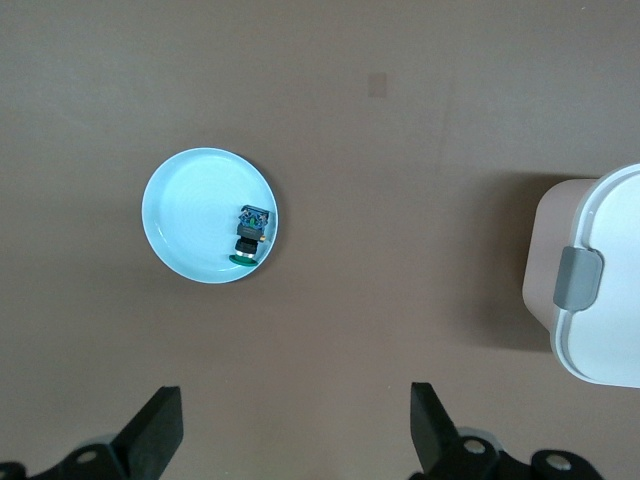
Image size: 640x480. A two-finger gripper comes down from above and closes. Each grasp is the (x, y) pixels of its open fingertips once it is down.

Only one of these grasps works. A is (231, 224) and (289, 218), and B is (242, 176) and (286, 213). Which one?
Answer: A

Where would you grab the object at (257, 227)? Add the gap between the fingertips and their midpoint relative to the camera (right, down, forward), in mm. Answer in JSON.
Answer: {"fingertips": [[228, 247], [247, 281]], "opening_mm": 56, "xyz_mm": [-120, 28, 545]}

